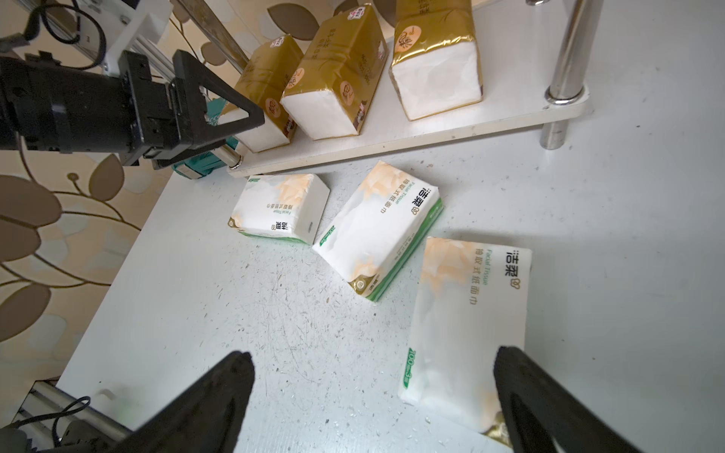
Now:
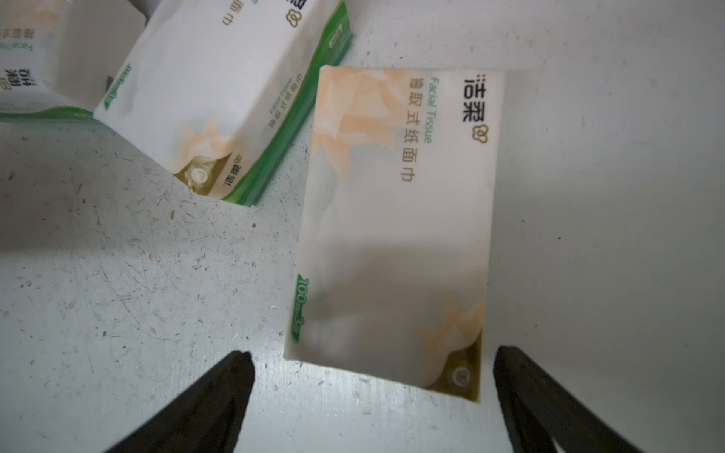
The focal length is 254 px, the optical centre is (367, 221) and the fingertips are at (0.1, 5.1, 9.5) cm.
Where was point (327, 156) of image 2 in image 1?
[429, 285]
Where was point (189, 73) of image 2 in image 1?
[361, 233]
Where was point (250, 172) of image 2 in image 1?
[380, 283]
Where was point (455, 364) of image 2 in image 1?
[500, 420]
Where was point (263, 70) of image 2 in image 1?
[397, 234]
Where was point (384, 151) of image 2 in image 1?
[461, 286]
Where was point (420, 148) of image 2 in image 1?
[480, 287]
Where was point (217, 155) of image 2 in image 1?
[370, 275]
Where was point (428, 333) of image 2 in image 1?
[483, 397]
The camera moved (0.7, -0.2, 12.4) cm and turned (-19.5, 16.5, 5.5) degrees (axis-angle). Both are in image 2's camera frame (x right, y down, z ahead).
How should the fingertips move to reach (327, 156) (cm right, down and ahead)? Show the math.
In image 1: (429, 285)
Lens distortion: small, but non-square pixels can throw off triangulation
Depth by eye ~ 12.4 cm
Right of the camera ~ -2.0 cm
Down from the camera ~ -3.0 cm
From the fingertips = (right, down, depth) - fingertips = (-2.0, -3.0, 12.4) - (0.1, 5.1, 9.5) = (-2.1, -8.1, 2.9) cm
Between the fingers? no
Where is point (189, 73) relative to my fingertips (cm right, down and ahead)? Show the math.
In image 1: (361, 233)
Lens distortion: small
Without the rotation = (361, 233) rotated by (19.5, -16.5, -5.5) degrees = (279, 147)
Disparity in x = 279 - 189 = 90 px
Pixels from centre = 279 - 367 = -88 px
Depth = (focal length * move right - pixels from centre * move ahead) / disparity = (254 * 0.7 - (-88) * 12.4) / 90 = (177.8 - (-1091.2)) / 90 = 1269 / 90 = 14.1 cm
Right of the camera ~ -9.9 cm
Down from the camera ~ -7.7 cm
From the fingertips = (right, down, depth) - fingertips = (-9.9, -7.7, 14.1) - (0.1, 5.1, 9.5) = (-10.0, -12.8, 4.6) cm
Between the fingers? no
